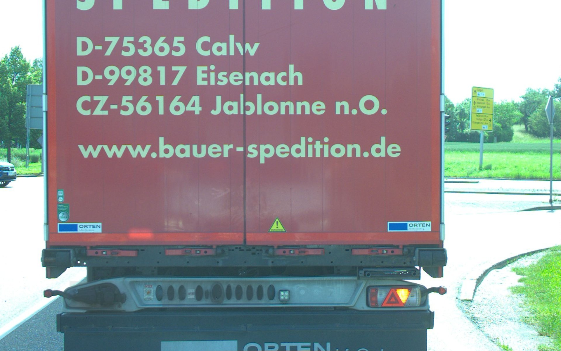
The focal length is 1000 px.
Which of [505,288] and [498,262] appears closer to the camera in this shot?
[505,288]

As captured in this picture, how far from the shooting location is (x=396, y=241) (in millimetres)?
6327

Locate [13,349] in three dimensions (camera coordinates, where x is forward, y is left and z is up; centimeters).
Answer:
(784, 207, -138)

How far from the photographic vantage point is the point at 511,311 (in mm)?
10323

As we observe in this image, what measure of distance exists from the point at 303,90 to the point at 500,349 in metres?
2.96

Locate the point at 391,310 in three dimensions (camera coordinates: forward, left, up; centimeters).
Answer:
(650, -73, -89)

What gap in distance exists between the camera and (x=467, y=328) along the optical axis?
895cm

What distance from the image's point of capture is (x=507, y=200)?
32.0 meters

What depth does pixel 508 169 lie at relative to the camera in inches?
2114

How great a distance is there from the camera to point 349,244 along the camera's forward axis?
20.7ft

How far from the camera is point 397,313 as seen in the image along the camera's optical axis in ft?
21.3

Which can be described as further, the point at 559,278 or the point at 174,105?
the point at 559,278

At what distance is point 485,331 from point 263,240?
11.8 feet

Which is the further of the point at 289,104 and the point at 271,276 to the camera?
the point at 271,276

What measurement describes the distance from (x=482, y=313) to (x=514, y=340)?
1.17 m

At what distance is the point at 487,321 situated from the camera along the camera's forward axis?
9654mm

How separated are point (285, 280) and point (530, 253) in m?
8.24

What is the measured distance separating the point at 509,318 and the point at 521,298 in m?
1.41

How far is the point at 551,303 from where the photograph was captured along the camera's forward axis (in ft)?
35.1

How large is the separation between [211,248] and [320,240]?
2.25 ft

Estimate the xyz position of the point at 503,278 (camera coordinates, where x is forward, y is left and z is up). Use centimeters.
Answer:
(1259, -282, -133)

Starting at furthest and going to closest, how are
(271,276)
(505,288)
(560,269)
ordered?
(560,269)
(505,288)
(271,276)

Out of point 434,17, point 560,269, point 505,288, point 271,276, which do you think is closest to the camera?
point 434,17
